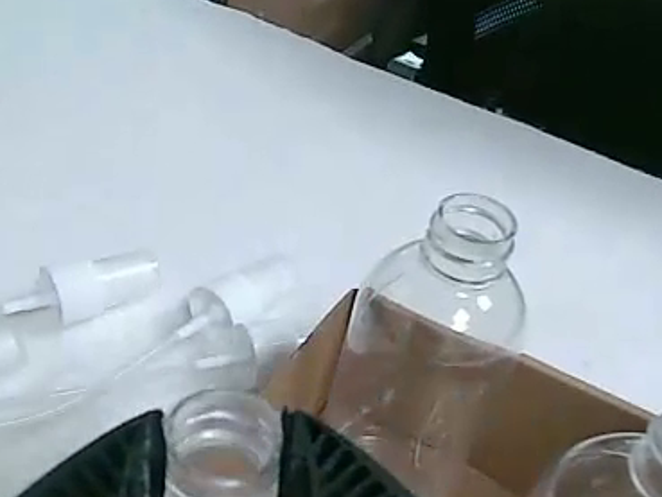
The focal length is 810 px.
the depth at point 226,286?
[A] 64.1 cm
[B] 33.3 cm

B

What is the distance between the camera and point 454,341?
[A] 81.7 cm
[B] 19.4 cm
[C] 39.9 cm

B

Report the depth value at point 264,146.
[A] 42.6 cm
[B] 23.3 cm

A

